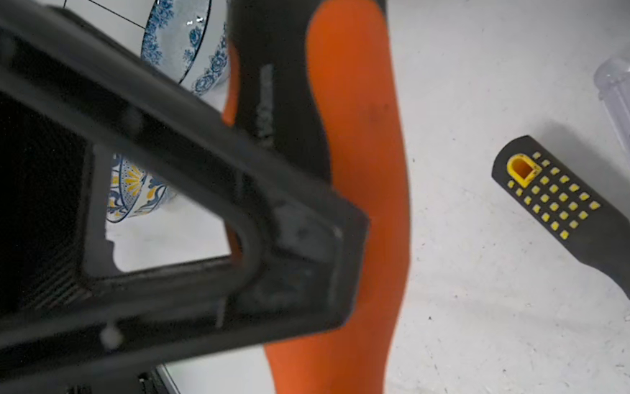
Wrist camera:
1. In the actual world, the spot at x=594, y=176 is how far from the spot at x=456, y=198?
7.1 centimeters
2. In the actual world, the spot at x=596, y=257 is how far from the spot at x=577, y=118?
7.1 centimeters
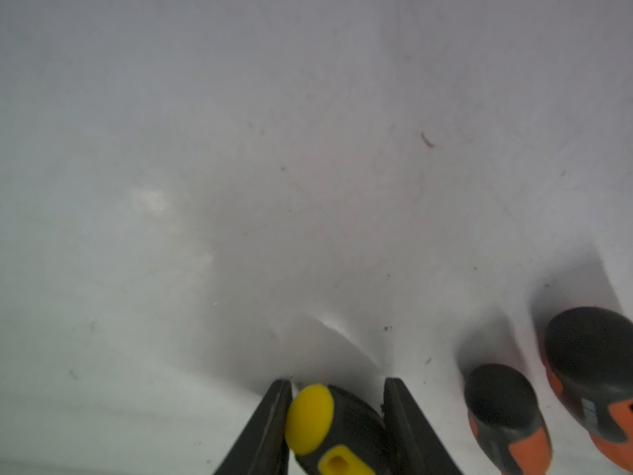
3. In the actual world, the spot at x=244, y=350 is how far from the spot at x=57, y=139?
7.0 centimeters
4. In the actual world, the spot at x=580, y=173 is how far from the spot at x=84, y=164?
13.1 centimeters
